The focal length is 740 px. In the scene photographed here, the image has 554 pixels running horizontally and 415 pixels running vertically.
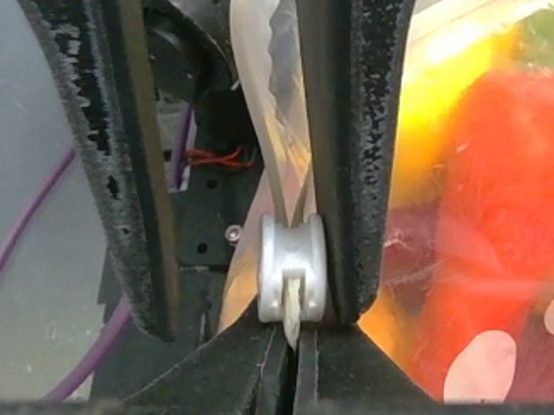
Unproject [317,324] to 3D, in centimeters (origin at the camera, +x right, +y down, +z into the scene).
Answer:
(0.6, 1.7, 11.0)

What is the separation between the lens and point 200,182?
0.425 m

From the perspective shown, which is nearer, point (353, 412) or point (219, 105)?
point (353, 412)

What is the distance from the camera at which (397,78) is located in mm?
90

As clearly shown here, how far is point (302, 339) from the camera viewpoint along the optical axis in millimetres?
104

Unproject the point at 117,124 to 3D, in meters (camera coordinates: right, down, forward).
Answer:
(-0.019, -0.010, 0.088)

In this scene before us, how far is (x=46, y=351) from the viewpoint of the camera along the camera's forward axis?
1.325ft

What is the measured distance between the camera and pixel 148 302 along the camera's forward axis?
100 mm

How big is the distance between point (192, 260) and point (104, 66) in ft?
1.050

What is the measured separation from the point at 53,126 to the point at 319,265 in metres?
0.406

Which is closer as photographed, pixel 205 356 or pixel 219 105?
pixel 205 356

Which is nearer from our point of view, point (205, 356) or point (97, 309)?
point (205, 356)

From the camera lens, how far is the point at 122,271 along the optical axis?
98 mm

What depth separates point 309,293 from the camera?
0.112 metres

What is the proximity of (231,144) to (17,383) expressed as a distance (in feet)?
0.558

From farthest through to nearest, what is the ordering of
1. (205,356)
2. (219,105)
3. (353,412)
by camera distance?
1. (219,105)
2. (205,356)
3. (353,412)

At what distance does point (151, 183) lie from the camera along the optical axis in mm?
93

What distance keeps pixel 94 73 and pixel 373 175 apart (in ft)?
0.122

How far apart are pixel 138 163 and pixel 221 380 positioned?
2.8 cm

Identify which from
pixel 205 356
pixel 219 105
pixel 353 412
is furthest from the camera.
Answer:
pixel 219 105

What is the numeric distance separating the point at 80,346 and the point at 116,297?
31mm

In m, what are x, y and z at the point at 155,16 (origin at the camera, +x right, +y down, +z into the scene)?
(-0.052, -0.082, 0.316)

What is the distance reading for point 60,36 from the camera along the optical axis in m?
0.083
